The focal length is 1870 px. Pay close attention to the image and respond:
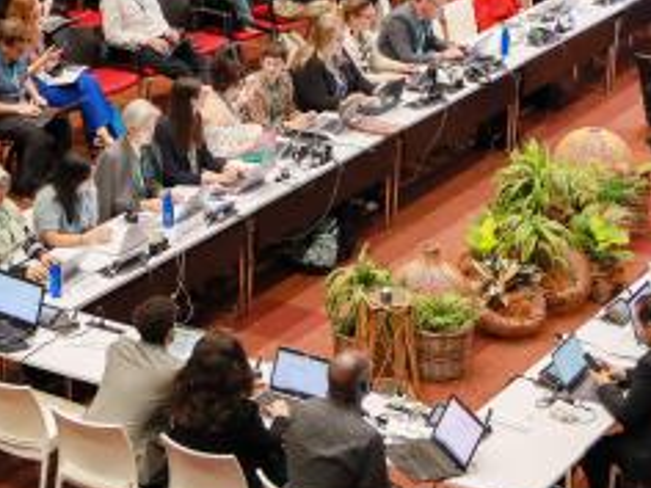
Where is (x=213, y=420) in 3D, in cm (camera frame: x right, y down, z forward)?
(-45, 70, 753)

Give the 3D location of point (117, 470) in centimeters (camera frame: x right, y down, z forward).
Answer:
(-86, 94, 785)

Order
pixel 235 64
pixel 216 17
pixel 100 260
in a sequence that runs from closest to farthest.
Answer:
pixel 100 260
pixel 235 64
pixel 216 17

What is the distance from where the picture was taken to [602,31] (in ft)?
45.5

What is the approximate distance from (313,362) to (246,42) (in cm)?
663

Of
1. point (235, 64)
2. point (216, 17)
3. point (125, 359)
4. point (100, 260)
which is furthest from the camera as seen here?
point (216, 17)

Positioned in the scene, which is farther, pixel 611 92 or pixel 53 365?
pixel 611 92

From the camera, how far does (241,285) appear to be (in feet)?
33.9

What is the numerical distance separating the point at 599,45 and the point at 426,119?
2838mm

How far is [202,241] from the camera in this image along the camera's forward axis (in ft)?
31.6

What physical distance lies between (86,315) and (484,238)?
2.53 meters

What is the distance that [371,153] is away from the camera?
434 inches

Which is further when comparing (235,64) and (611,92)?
(611,92)

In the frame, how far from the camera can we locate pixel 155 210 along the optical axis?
32.1 ft

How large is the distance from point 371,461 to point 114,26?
623 cm

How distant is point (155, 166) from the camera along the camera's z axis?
10299 millimetres

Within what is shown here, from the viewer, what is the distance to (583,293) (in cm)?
1048

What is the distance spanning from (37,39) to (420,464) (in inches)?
216

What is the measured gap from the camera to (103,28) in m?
12.9

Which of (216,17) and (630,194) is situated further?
(216,17)

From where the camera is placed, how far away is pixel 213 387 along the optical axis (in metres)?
7.49

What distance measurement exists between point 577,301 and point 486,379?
105cm

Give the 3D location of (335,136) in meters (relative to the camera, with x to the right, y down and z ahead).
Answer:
(0.06, -0.64, 11.05)
